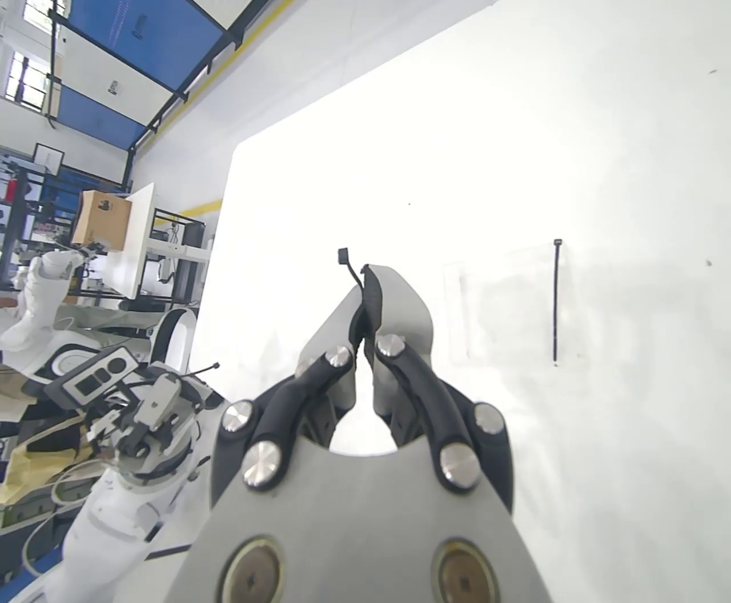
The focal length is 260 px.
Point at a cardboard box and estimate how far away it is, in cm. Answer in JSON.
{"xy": [103, 220], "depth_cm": 127.4}
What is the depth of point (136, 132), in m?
3.413
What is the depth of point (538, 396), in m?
0.213
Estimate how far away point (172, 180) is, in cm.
270.4
